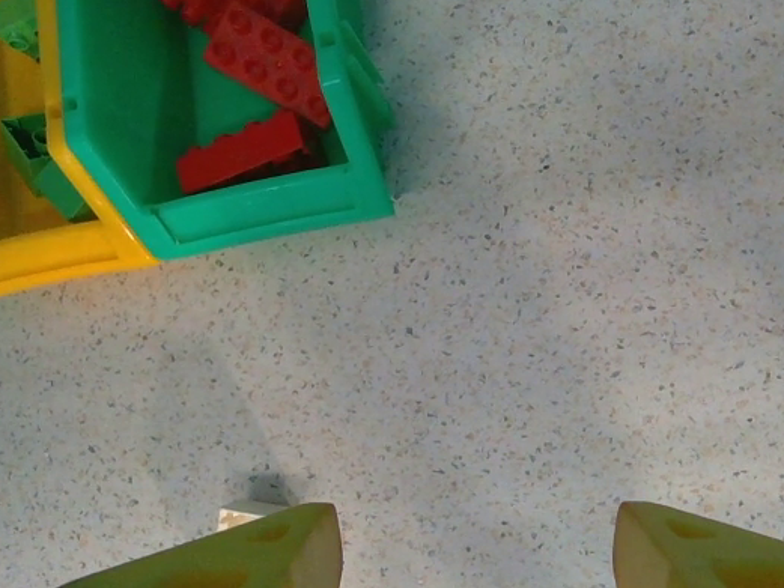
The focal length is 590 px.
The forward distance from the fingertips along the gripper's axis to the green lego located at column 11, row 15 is 278 mm.
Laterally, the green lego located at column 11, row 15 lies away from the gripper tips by 244 mm to the left.
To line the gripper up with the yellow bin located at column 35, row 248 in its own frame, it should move 211 mm to the left and 24 mm down.
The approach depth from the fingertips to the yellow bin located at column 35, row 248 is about 197 mm.
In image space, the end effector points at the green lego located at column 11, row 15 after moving up.
